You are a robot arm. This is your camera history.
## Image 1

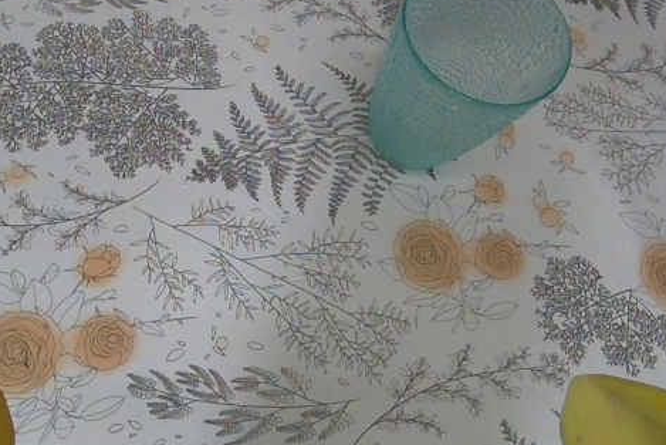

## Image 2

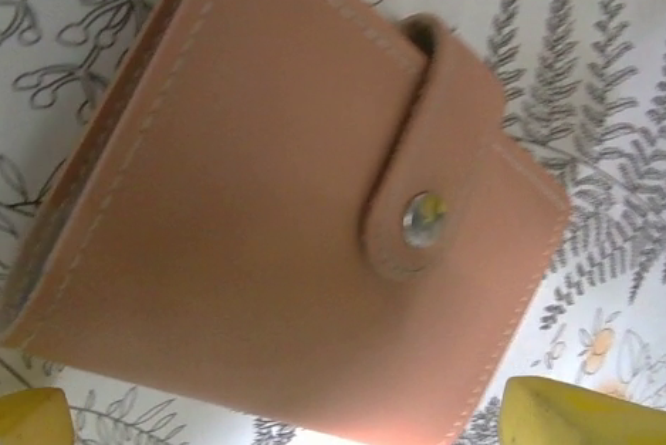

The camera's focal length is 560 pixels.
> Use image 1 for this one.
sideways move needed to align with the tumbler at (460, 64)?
Right: 9.4 cm.
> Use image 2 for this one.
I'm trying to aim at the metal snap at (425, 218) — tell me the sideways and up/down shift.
Right: 2.5 cm / up: 2.8 cm.
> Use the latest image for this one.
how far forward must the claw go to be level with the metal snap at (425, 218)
1.7 cm.
